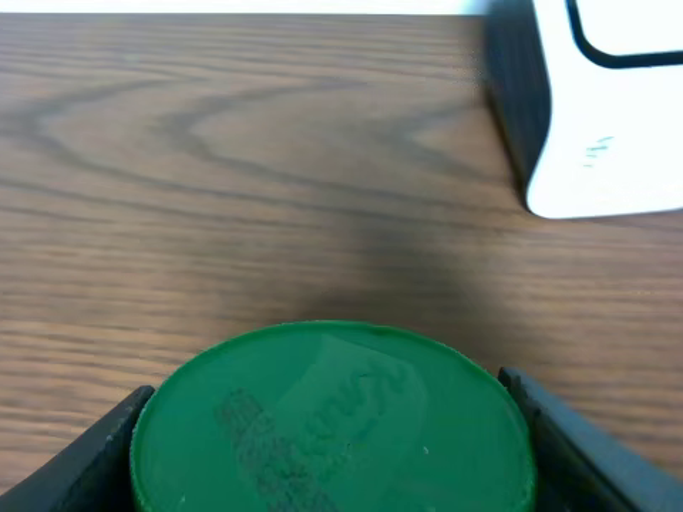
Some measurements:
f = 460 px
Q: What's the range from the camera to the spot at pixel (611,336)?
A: 187 millimeters
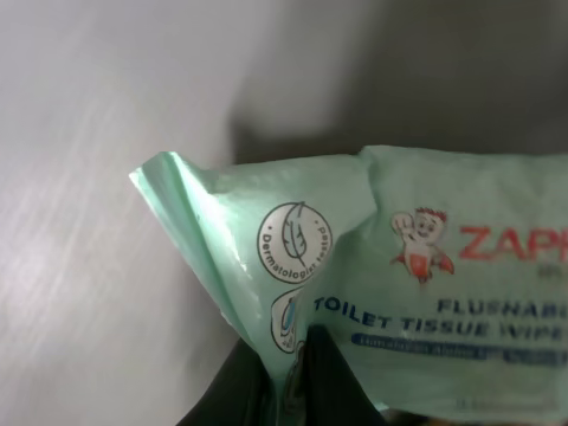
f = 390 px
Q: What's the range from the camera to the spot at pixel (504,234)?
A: 105 millimeters
